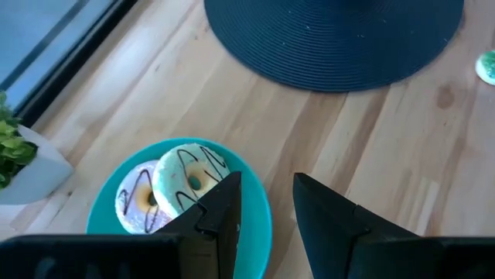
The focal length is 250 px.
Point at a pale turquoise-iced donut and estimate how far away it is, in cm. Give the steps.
Position in the image: (191, 169)
Opposite edges: (155, 198), (212, 151)
Span in pixels = sqrt((212 - 155)^2 + (198 - 151)^2) = 74 px
Actual span ≈ 7.6 cm
Depth = focal length * actual span / span in pixels = 250 * 7.6 / 74 = 25.7 cm
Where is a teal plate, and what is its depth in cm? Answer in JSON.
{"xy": [104, 224], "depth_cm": 27.1}
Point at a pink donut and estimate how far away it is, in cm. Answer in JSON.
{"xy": [141, 216], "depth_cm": 25.8}
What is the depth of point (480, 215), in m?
0.267
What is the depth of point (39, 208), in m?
0.303
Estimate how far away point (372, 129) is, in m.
0.305
